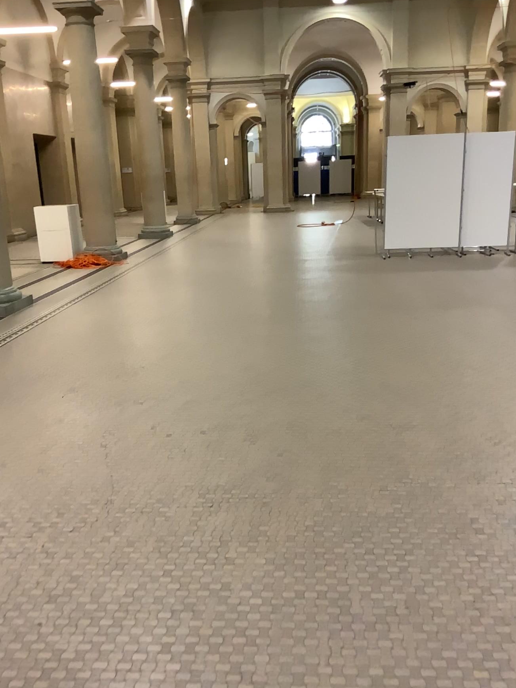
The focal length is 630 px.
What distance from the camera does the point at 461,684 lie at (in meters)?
1.88

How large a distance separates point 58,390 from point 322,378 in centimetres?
190

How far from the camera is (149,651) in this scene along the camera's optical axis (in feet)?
6.73

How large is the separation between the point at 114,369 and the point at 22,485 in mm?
1812

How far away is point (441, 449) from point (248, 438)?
107cm

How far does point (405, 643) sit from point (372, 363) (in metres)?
2.90

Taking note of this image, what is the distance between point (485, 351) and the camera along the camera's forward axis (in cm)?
494

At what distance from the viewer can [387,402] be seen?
13.4 ft

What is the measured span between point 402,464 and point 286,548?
3.06 ft

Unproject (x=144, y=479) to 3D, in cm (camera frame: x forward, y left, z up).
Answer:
(320, 58, -69)

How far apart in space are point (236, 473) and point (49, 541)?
960 mm

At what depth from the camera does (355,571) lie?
2.41 metres

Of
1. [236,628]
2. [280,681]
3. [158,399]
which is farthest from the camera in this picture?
[158,399]

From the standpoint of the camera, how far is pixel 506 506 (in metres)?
2.83

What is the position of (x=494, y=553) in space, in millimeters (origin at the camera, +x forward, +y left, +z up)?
(2497, -932, -827)

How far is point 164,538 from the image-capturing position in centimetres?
268

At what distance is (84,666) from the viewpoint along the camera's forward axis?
6.56 ft

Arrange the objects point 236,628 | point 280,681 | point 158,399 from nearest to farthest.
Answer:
point 280,681
point 236,628
point 158,399

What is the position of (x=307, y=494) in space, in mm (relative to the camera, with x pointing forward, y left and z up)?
(2993, -234, -711)

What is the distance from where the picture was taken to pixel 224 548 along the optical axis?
102 inches

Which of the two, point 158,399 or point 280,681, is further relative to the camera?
point 158,399
